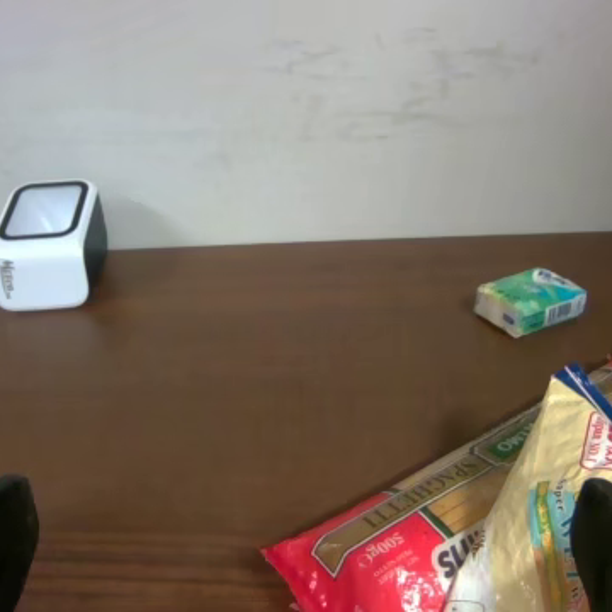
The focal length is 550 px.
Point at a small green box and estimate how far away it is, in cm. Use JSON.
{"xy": [531, 300], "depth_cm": 45.1}
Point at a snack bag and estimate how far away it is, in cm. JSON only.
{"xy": [519, 572], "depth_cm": 20.9}
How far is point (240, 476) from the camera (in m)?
0.329
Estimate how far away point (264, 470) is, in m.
0.332
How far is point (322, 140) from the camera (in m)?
0.577
